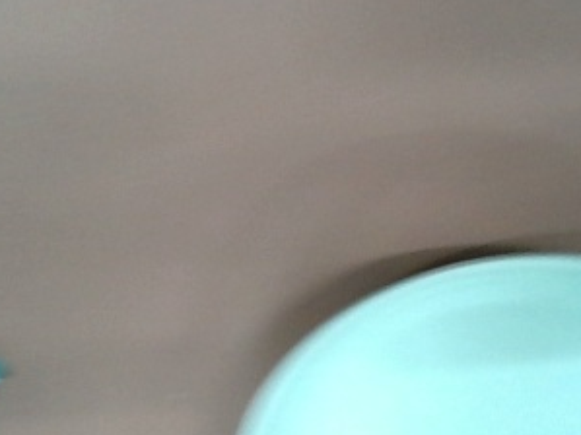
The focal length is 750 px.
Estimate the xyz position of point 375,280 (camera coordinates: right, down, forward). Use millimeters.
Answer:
(30, 22, 262)

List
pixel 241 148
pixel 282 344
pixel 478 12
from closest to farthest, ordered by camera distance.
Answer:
pixel 478 12, pixel 241 148, pixel 282 344

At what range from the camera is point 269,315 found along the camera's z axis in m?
0.270

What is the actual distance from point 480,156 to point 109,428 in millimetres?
177

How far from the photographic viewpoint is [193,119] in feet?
0.796

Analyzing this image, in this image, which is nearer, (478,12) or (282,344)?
(478,12)

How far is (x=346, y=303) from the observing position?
0.875 feet

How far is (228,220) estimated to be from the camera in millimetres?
256

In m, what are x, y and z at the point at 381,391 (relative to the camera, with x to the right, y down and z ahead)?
(0.034, 0.065, 0.274)

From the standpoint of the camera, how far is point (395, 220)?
0.830 feet

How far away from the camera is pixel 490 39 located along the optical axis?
228 millimetres

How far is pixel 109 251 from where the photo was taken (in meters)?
0.263

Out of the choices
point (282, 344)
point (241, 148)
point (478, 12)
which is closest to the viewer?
point (478, 12)

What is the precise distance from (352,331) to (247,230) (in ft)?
0.163

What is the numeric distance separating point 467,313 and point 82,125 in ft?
0.469

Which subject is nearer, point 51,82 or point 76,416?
point 51,82

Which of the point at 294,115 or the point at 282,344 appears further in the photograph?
the point at 282,344

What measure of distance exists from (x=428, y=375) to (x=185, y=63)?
138mm

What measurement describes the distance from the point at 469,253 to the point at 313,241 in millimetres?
53

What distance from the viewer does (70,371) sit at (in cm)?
28.5

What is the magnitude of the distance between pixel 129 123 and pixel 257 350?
0.309 feet

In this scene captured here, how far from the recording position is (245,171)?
0.249 metres

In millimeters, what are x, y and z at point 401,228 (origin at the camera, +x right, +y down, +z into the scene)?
(37, 4, 254)
